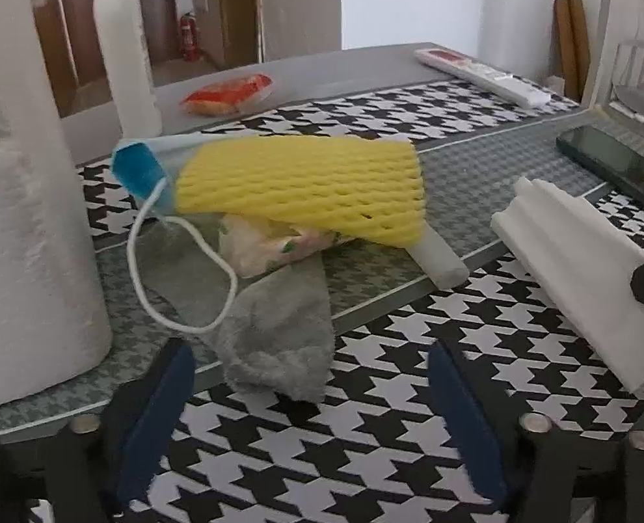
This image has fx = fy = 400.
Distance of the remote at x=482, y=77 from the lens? 39.4 centimetres
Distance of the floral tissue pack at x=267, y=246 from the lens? 16.4 centimetres
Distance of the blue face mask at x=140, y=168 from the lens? 15.0 centimetres
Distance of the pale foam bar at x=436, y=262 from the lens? 19.1 centimetres
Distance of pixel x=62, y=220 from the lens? 13.2 centimetres
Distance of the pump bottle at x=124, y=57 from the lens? 25.2 centimetres
